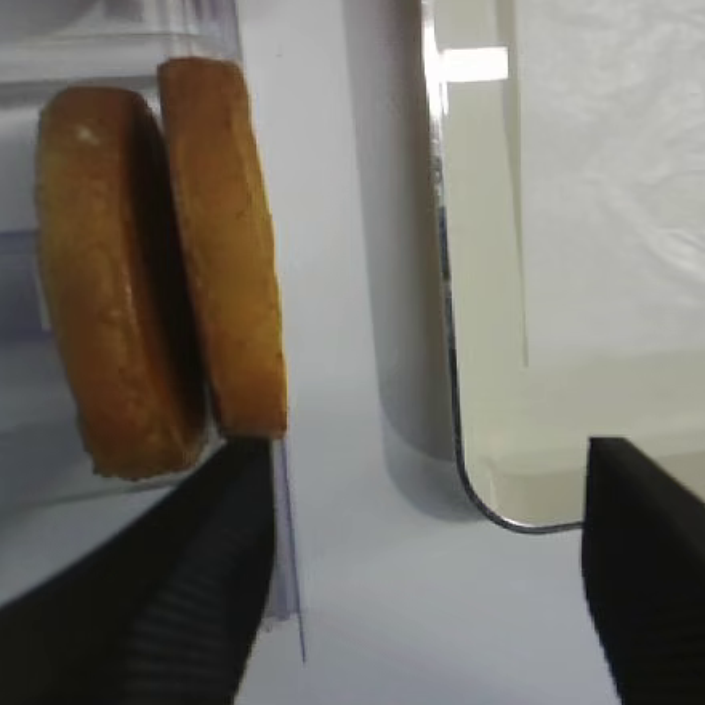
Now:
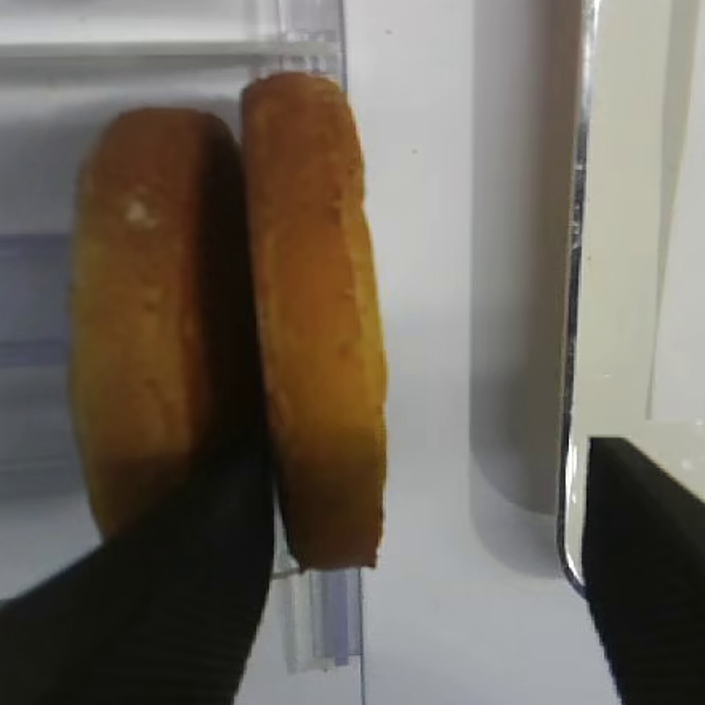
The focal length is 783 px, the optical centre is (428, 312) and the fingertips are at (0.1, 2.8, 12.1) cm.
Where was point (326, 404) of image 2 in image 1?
[228, 255]
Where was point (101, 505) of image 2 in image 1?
[65, 339]
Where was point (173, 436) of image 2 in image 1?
[118, 287]
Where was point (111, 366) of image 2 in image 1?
[69, 235]
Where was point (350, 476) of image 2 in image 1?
[250, 315]
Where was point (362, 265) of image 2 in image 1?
[250, 158]
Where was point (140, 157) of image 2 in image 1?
[85, 104]
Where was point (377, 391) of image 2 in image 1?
[266, 247]
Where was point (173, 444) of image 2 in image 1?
[118, 293]
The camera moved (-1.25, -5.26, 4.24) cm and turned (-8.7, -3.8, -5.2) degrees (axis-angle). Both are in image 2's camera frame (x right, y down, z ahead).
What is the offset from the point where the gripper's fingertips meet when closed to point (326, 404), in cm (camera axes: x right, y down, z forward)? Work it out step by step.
In image 1: (228, 255)
Lens distortion: small
With the camera's turn undone = (228, 255) rotated by (8.7, 3.8, 5.2) degrees = (290, 119)
Disparity in y = 119 - 404 = -285 px
Pixels from centre = 119 - 312 = -193 px
Depth = (focal length * move down - pixels from centre * move ahead) / disparity = (783 * (-5.26) - (-193) * 4.24) / (-285) = (-4118.58 - (-818.32)) / (-285) = -3300.26 / (-285) = 11.6 cm
Right of the camera = (x - centre x) * depth / focal length = (326 - 428) * 11.6 / 783 = -1.5 cm
Down from the camera = (y - centre y) * depth / focal length = (404 - 312) * 11.6 / 783 = 1.4 cm
Offset = (right, down, depth) - fingertips = (-1.5, 1.4, 11.6) - (0.1, 2.8, 12.1) = (-1.6, -1.4, -0.5) cm
If I closed now, would that point be between the fingertips? maybe
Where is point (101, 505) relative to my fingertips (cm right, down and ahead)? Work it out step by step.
In image 1: (65, 339)
Lens distortion: small
With the camera's turn undone = (65, 339) rotated by (8.7, 3.8, 5.2) degrees = (128, 190)
Disparity in y = 190 - 505 = -315 px
Pixels from centre = 190 - 312 = -122 px
Depth = (focal length * move down - pixels from centre * move ahead) / disparity = (783 * (-5.26) - (-122) * 4.24) / (-315) = (-4118.58 - (-517.28)) / (-315) = -3601.3 / (-315) = 11.4 cm
Right of the camera = (x - centre x) * depth / focal length = (101 - 428) * 11.4 / 783 = -4.8 cm
Down from the camera = (y - centre y) * depth / focal length = (505 - 312) * 11.4 / 783 = 2.8 cm
Offset = (right, down, depth) - fingertips = (-4.8, 2.8, 11.4) - (0.1, 2.8, 12.1) = (-4.9, 0.0, -0.7) cm
If I closed now, would that point be between the fingertips? maybe
